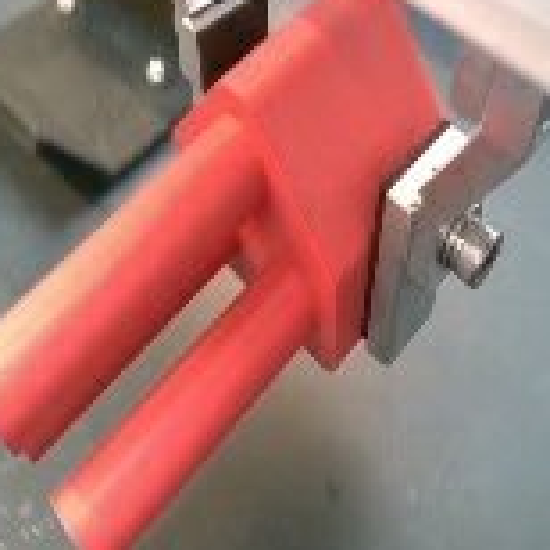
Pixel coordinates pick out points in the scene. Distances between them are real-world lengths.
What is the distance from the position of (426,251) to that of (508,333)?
106 millimetres

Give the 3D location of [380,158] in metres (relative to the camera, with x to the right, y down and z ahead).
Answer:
(0.023, -0.019, 0.126)

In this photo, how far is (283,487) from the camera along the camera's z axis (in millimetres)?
178

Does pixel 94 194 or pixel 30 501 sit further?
pixel 94 194

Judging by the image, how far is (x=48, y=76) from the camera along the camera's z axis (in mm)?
287

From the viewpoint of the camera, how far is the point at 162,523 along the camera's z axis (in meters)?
0.173

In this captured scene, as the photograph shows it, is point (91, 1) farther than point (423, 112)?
Yes

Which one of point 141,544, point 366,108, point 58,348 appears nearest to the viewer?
point 58,348

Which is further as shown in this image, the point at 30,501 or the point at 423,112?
the point at 30,501

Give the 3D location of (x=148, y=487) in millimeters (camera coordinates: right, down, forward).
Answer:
(-26, 33, 113)

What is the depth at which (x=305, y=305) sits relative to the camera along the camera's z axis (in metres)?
0.129

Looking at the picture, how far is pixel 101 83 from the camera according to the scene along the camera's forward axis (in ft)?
0.924

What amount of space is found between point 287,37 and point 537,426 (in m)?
0.132

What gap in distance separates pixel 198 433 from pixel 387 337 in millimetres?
48

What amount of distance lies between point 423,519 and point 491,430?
0.036m

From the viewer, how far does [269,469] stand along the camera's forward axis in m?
0.182

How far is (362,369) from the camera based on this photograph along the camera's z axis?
0.656ft

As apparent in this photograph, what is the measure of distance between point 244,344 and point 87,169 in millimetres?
164

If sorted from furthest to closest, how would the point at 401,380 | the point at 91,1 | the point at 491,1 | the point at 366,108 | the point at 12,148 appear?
the point at 91,1
the point at 12,148
the point at 401,380
the point at 366,108
the point at 491,1

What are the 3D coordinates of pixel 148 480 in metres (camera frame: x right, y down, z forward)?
(-0.026, 0.032, 0.113)

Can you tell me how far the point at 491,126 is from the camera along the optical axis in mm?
105

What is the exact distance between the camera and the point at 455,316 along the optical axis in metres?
0.211

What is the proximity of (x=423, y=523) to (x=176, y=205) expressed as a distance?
0.111 m
